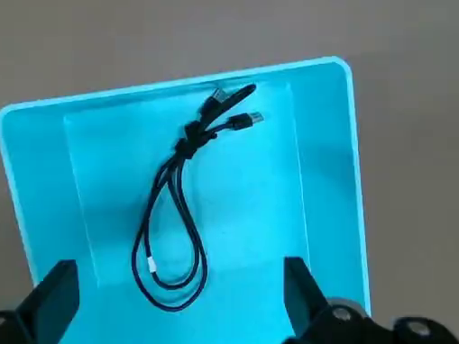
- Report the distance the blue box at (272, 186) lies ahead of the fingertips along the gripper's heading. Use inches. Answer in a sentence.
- Only counting the approach direction, the blue box is forward of the fingertip plane by 7.6 inches.
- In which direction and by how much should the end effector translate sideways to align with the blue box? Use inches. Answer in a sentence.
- Seen from the wrist camera, the blue box is offset from the fingertips by 3.0 inches right.
